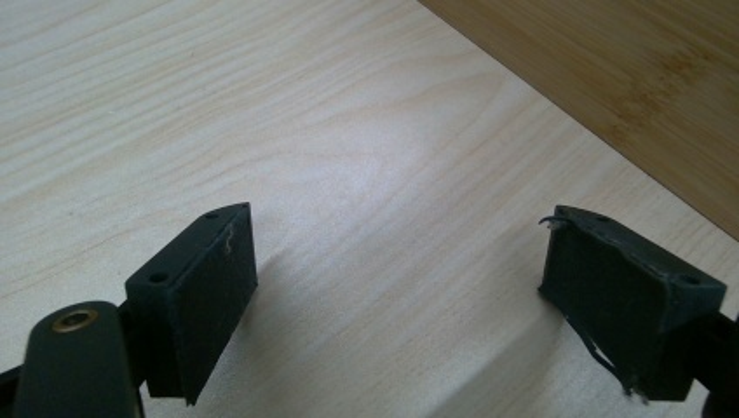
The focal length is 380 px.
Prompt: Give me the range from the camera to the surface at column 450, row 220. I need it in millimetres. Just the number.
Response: 110

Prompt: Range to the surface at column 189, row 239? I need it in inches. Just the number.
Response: 2.9

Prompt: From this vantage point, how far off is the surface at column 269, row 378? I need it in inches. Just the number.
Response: 3.6

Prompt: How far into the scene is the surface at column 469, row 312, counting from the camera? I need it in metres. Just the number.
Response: 0.098

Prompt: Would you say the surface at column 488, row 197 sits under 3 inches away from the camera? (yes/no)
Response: No

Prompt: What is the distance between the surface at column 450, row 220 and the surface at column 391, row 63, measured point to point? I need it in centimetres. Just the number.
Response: 6.7

